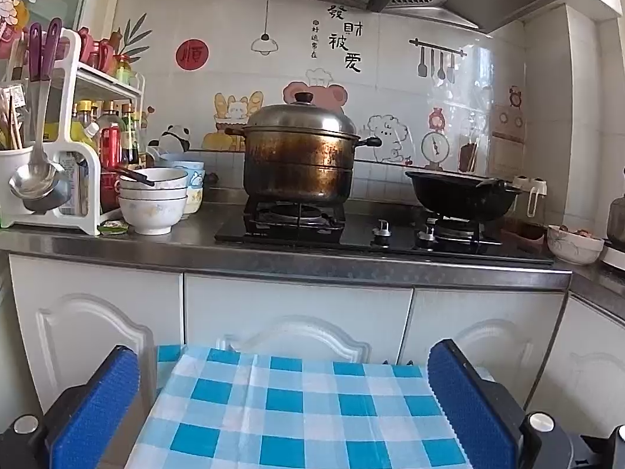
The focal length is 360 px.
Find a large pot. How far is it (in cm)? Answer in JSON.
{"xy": [299, 146], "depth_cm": 71.2}
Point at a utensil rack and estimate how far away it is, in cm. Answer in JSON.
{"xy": [83, 82], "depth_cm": 60.3}
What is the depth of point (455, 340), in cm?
64.9
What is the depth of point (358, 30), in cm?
98.1
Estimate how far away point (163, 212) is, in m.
0.603
